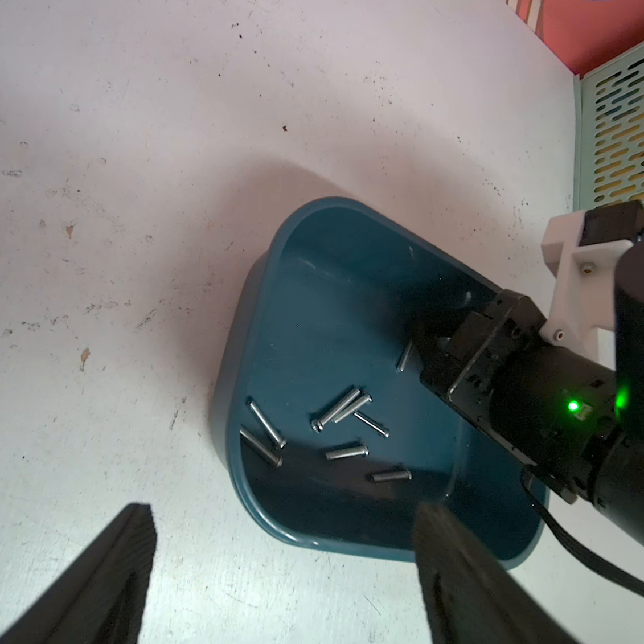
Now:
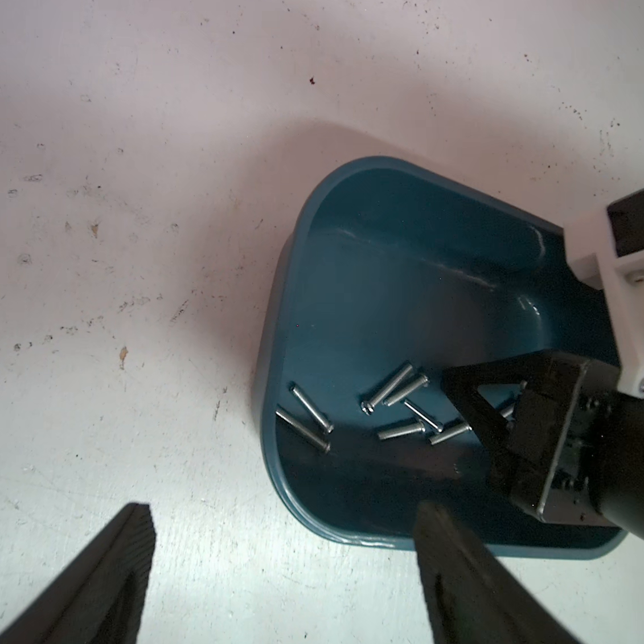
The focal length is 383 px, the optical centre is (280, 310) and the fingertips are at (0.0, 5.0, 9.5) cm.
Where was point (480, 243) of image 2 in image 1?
[418, 285]
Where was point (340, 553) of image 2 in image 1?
[284, 570]
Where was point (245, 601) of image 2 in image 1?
[185, 620]
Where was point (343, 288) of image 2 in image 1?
[301, 313]
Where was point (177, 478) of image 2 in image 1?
[127, 487]
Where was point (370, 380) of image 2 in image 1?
[320, 400]
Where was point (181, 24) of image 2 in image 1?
[173, 59]
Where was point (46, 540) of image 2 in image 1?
out of view
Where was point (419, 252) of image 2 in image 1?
[367, 288]
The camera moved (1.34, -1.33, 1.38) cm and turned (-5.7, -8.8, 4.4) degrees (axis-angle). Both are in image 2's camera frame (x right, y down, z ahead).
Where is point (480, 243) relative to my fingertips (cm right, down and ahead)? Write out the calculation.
Match in image 1: (418, 285)
Lens distortion: small, but non-square pixels can throw off triangulation
Depth by eye ≈ 24.3 cm
Right of the camera ≈ 12.7 cm
Down from the camera ≈ -4.0 cm
From the fingertips = (right, down, depth) − fingertips = (12.7, -4.0, 24.3) − (0.0, 5.0, 9.5) = (12.7, -9.0, 14.8) cm
Would closing now pinch that exact spot? no
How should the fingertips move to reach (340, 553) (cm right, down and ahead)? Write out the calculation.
Match in image 1: (284, 570)
Lens distortion: small
Corrected for the turn = (284, 570) rotated by (5.7, 8.8, -4.4) degrees = (359, 518)
Disparity in y = 518 − 553 = -35 px
Pixels from centre = 518 − 310 = 208 px
Depth = (focal length × move down − pixels from centre × move ahead) / disparity = (383 × (-1.33) − 208 × 1.38) / (-35) = (-509.39 − 287.04) / (-35) = -796.43 / (-35) = 22.8 cm
Right of the camera ≈ 3.6 cm
Down from the camera ≈ 13.6 cm
From the fingertips = (right, down, depth) − fingertips = (3.6, 13.6, 22.8) − (0.0, 5.0, 9.5) = (3.6, 8.6, 13.3) cm
Would closing now pinch that exact spot? no
